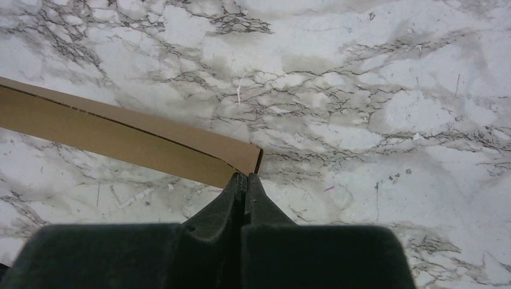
Does the cardboard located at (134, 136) lie closer than 60 millimeters to the tips of the claw? Reply YES or NO. NO
